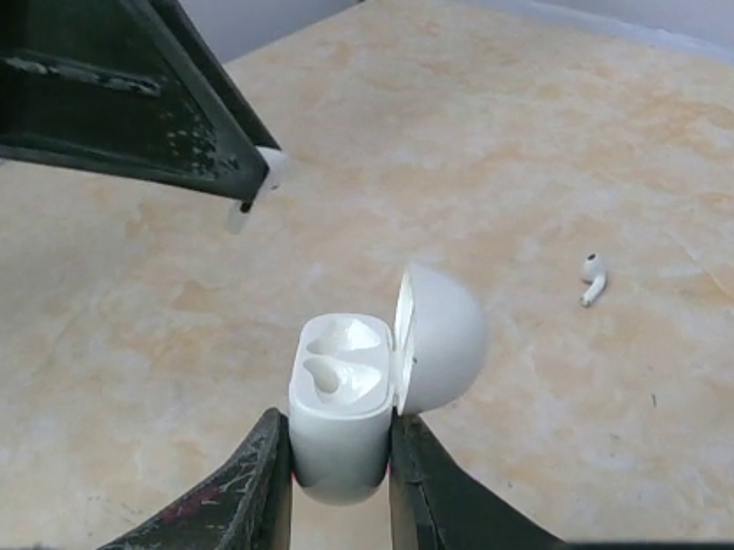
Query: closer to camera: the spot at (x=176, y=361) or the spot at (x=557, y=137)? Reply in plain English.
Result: Looks like the spot at (x=176, y=361).
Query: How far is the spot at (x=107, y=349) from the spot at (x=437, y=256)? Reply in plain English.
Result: About 212 millimetres, straight-line.
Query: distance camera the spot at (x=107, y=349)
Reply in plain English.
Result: Maybe 418 millimetres.
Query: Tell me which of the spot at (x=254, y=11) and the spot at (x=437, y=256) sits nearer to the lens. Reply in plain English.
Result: The spot at (x=437, y=256) is nearer the lens.
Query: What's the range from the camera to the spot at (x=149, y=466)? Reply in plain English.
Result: Maybe 342 millimetres.
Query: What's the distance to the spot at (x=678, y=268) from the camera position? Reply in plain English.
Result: 395 millimetres.
